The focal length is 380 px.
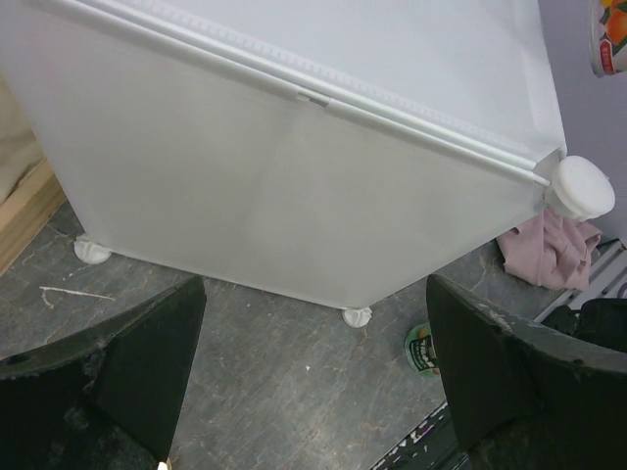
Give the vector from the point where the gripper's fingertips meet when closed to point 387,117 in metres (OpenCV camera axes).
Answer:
(0.035, -0.075, 0.033)

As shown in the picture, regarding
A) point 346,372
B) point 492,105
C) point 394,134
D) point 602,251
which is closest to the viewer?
point 394,134

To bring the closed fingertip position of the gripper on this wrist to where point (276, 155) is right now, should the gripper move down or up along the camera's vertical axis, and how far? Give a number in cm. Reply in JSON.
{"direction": "up", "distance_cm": 6.4}

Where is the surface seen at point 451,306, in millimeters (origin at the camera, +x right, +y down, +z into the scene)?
(39, 22, 114)

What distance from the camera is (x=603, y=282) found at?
63.6 centimetres

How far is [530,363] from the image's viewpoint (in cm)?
7.0

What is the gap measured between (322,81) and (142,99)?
0.093 meters

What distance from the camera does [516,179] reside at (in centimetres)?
20.5

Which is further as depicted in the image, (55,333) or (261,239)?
(55,333)

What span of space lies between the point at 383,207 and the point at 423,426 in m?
0.320

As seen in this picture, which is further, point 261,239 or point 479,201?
point 261,239

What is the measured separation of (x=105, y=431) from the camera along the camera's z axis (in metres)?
0.085

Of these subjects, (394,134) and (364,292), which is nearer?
(394,134)

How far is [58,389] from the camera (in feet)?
0.231

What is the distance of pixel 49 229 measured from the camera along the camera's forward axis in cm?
39.8

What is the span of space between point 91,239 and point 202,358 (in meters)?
0.164

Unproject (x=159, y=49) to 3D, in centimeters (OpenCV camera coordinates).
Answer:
(-7.0, -8.0, 16.4)

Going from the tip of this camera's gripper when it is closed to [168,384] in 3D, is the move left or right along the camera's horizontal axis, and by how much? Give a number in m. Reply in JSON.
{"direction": "left", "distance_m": 0.044}

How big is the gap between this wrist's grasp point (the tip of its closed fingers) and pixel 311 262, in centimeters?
19.8

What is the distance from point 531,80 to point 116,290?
410mm

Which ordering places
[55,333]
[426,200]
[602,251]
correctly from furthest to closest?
[602,251] → [55,333] → [426,200]

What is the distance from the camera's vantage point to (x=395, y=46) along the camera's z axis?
20.6cm

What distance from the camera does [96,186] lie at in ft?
0.915

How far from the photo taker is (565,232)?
1.990 feet

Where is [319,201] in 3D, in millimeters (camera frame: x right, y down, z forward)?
(0, -22, 253)

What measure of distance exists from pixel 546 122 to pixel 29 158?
1.473ft

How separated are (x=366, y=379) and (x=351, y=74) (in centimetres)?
36.0
